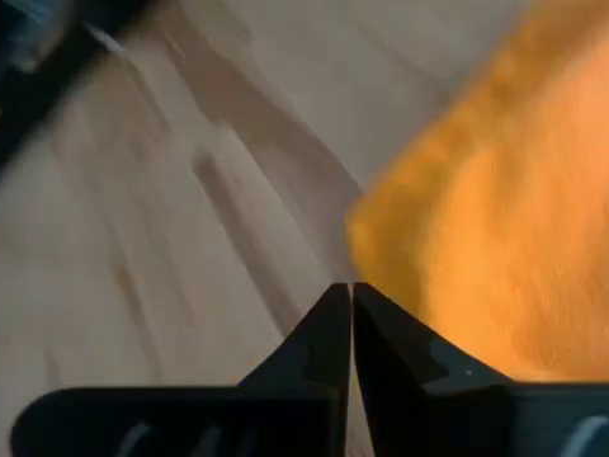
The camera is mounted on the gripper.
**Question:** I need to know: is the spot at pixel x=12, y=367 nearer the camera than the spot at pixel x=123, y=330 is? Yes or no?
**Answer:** no

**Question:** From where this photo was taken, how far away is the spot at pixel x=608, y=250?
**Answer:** about 15.8 cm

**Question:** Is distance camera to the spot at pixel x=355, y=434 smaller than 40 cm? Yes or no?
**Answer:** yes

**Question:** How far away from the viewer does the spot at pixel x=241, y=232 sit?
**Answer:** about 27.5 cm

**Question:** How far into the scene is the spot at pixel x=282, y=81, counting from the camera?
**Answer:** about 29.5 cm

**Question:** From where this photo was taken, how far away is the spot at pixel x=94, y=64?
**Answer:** about 44.7 cm

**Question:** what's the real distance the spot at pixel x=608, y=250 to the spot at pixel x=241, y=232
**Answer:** about 19.9 cm

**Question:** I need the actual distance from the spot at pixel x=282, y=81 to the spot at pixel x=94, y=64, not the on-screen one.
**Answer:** about 27.0 cm

